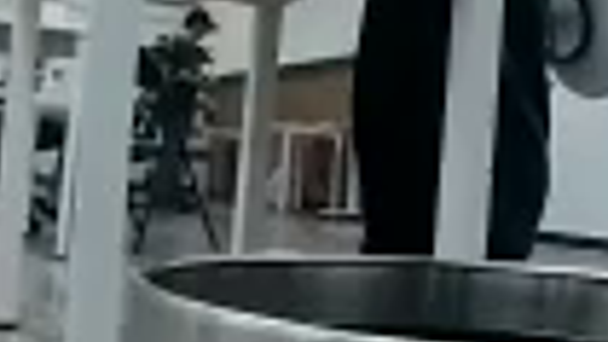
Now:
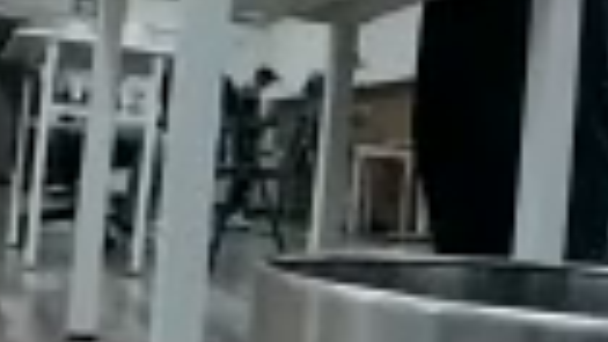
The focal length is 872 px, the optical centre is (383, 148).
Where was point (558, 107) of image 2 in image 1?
[481, 88]
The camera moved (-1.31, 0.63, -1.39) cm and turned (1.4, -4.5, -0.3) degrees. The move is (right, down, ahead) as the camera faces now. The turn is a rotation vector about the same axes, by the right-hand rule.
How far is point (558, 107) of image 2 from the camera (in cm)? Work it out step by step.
Match in image 1: (481, 88)
Lens distortion: small
Without the rotation = (481, 88) rotated by (-1.4, 4.5, 0.3) degrees = (551, 109)
Shift in x = 551 − 558 = -7 px, too small to triangulate
Depth by eye ≈ 117.4 cm
